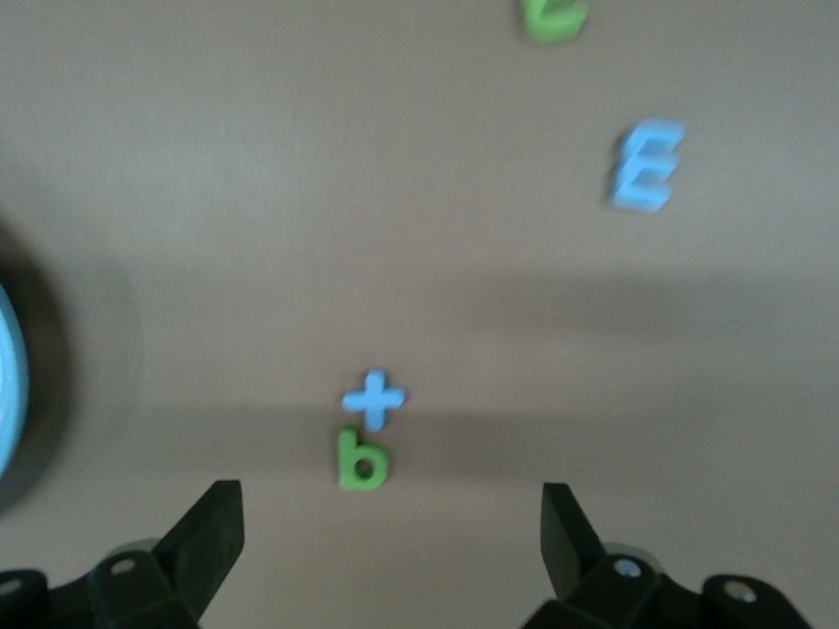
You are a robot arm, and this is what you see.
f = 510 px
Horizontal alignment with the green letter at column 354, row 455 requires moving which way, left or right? left
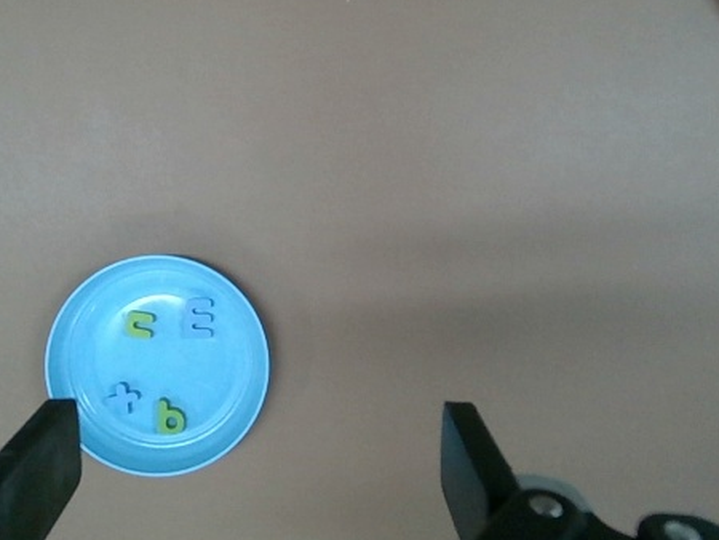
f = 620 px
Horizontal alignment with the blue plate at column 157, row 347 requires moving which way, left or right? left
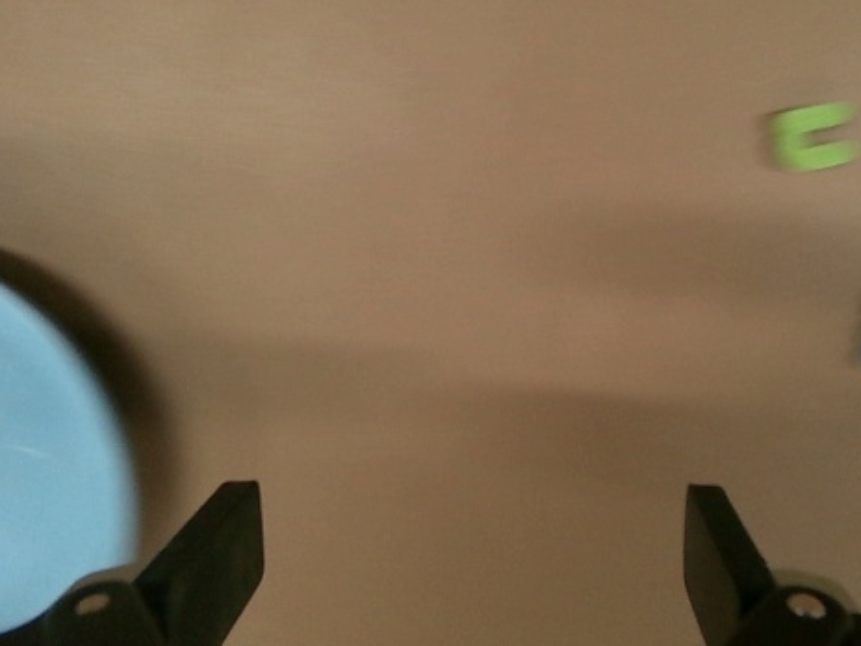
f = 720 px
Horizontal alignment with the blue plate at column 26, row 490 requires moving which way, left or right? left
